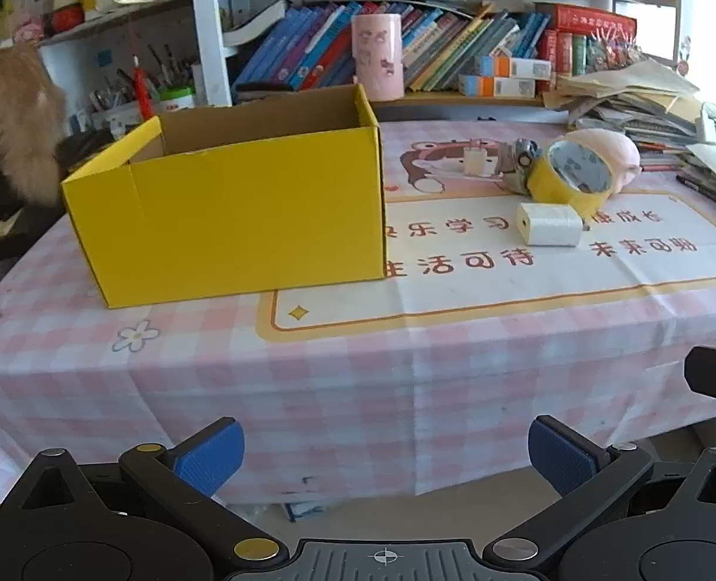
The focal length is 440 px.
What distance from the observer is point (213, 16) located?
2.061ft

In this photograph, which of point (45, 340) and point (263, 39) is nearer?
point (45, 340)

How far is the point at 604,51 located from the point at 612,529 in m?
0.942

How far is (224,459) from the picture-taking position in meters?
0.120

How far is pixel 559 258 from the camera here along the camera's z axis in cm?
34.6

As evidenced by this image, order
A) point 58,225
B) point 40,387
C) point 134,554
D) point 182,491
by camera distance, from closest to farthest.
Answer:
point 134,554 < point 182,491 < point 40,387 < point 58,225

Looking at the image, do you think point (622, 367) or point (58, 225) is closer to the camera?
point (622, 367)

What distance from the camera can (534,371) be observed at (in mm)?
287

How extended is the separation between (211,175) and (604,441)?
411mm

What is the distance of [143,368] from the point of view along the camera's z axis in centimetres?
27.6

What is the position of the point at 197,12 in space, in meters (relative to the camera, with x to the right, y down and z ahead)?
(-0.286, -0.483, 0.618)

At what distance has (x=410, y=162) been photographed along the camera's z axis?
559mm

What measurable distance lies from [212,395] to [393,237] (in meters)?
0.203

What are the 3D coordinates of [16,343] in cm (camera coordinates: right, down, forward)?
(-30.6, 4.2, 30.4)

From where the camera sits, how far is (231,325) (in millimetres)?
303

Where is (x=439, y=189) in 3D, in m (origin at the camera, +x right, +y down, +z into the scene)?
(0.089, -0.112, 0.476)

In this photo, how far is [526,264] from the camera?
1.118ft

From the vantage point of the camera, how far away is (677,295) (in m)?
0.292

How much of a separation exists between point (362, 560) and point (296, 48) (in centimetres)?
86.5

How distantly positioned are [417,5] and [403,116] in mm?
230

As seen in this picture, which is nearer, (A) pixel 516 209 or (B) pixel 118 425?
(B) pixel 118 425

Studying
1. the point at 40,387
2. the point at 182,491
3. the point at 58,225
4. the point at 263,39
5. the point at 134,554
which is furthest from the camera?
the point at 263,39

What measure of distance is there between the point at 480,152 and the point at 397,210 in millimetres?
151
